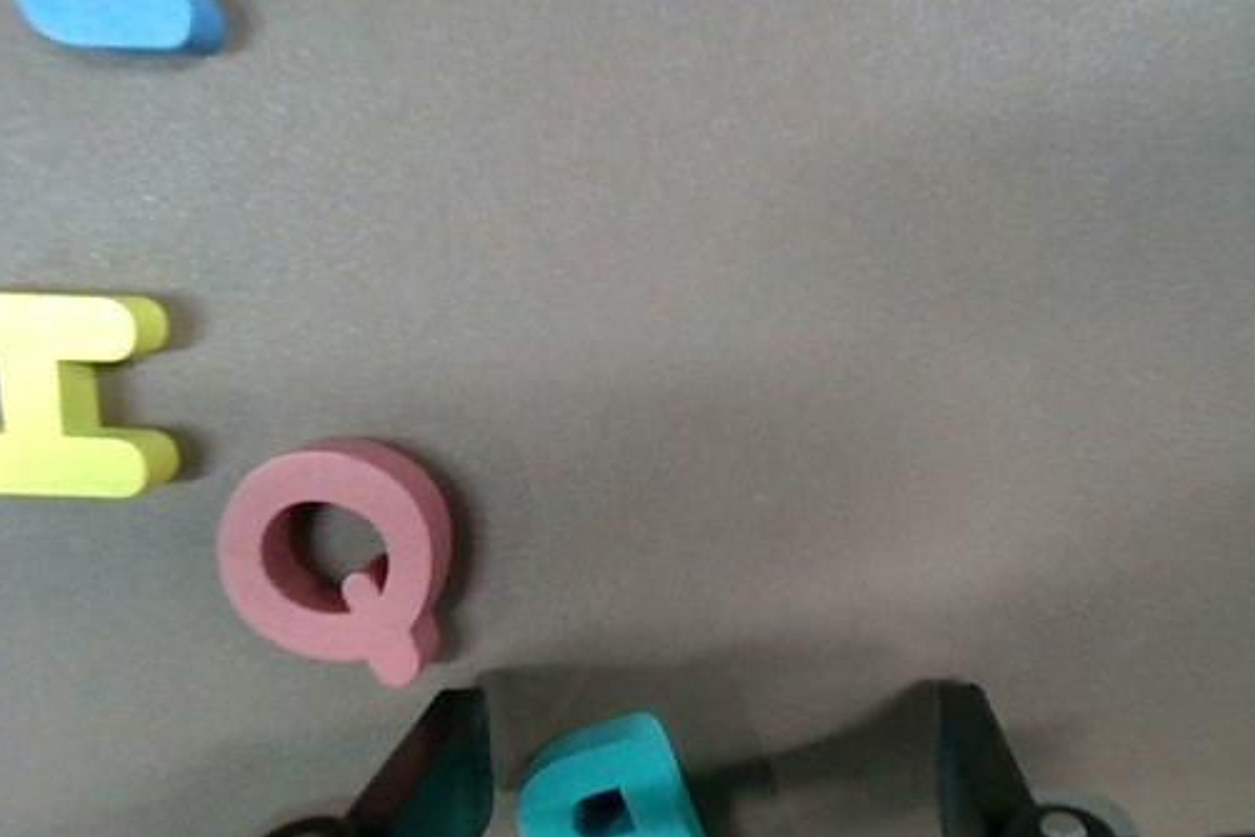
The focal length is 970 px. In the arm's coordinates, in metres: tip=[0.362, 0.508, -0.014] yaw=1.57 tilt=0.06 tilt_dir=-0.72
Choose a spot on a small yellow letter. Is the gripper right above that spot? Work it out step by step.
Small yellow letter: at (46, 341)
Spot straight below the gripper: (711, 716)
Error right in the image: about -0.090 m
Error up in the image: about 0.068 m
Image right, in the arm's axes = (cos(yaw), sin(yaw)) = (cos(1.57), sin(1.57)) = (0.001, 1.000)
Image up, in the arm's axes = (-sin(yaw), cos(yaw)) = (-1.000, 0.001)
Move = error right * image right + error up * image up = -0.090 * (0.001, 1.000) + 0.068 * (-1.000, 0.001) = (-0.068, -0.090) m
New position = tip + move = (0.362, 0.508) + (-0.068, -0.090) = (0.294, 0.418) m
Length of the move = sqrt((-0.068)^2 + (-0.090)^2) = 0.113 m
Lined up (within 0.02 m)? 0.113 >= 0.02, so no
